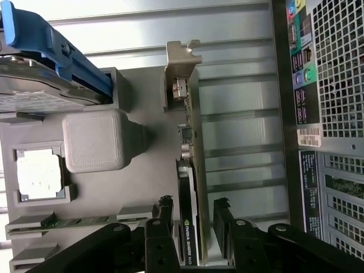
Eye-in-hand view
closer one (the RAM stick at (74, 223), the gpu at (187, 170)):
The gpu.
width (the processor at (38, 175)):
4.4 cm.
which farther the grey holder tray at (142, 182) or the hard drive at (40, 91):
The grey holder tray.
